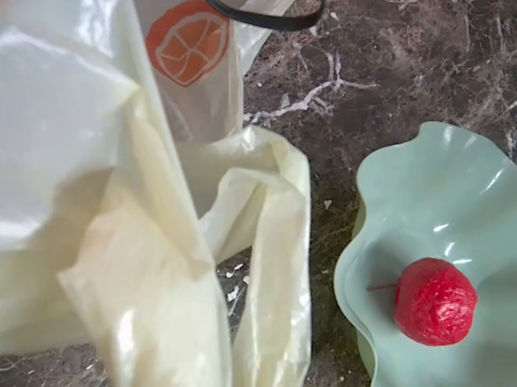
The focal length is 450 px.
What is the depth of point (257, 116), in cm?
33.8
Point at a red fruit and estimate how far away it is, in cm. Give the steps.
Pixel: (437, 299)
Edges: (426, 345), (443, 260)
Apparent span = √((443 − 426)² + (345 − 260)²) = 87 px
True span ≈ 5.6 cm
Distance from the camera = focal length × true span / apparent span = 450 × 5.6 / 87 = 29.0 cm
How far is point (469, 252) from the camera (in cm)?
37.2
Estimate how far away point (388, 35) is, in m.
0.414
